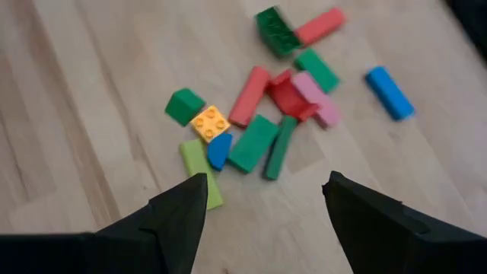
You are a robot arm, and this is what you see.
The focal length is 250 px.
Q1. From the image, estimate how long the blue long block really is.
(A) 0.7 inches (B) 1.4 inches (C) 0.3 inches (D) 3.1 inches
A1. D

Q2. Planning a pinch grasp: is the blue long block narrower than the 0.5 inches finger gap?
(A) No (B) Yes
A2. A

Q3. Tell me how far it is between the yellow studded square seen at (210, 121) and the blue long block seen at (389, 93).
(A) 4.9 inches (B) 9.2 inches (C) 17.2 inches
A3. B

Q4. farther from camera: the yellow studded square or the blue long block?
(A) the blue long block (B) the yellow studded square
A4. A

